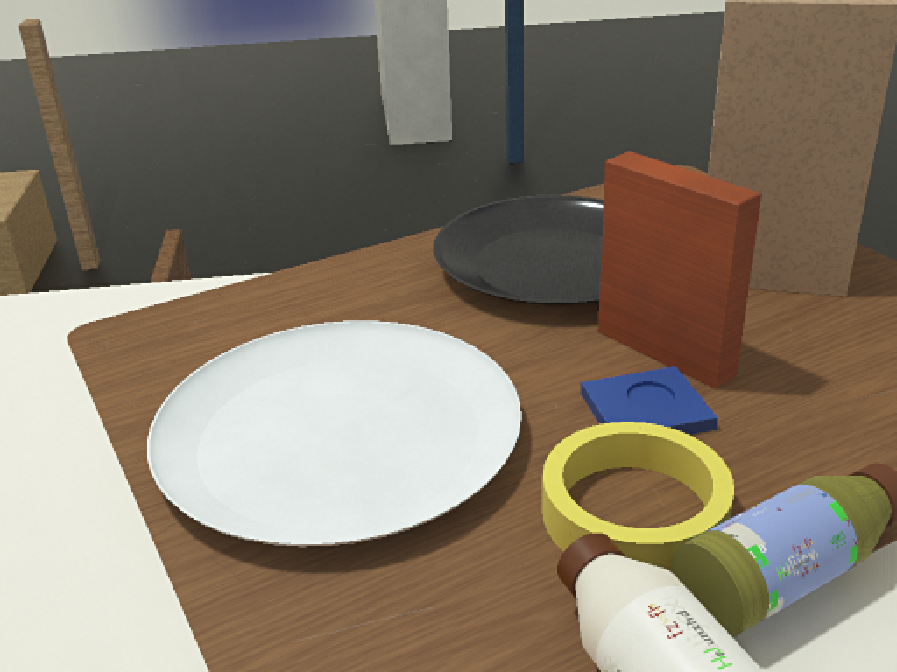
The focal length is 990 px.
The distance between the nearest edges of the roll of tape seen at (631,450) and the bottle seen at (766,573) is 0.5 cm.
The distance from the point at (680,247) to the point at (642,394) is 9.1 cm.
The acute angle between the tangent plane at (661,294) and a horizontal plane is 90°.
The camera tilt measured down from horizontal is 31°.
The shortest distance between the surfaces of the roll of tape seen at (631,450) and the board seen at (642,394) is 0.7 cm.
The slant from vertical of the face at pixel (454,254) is 63°.
